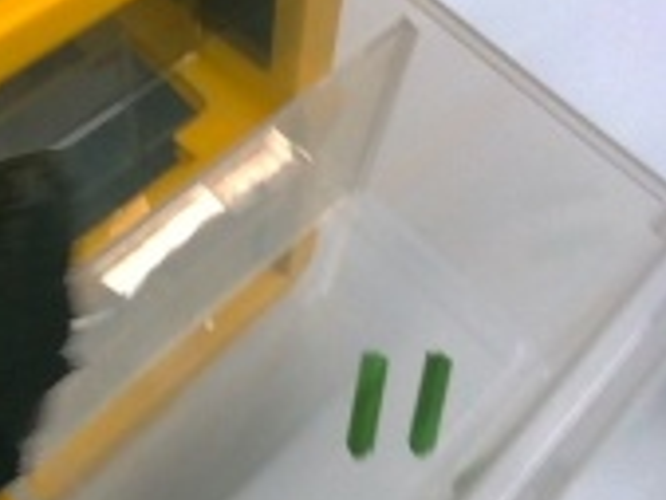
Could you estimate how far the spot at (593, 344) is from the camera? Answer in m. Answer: 0.144 m.
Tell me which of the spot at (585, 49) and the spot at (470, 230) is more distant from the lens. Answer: The spot at (585, 49).
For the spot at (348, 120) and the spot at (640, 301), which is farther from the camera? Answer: The spot at (348, 120).
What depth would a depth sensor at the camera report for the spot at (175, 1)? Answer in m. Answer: 0.238 m.
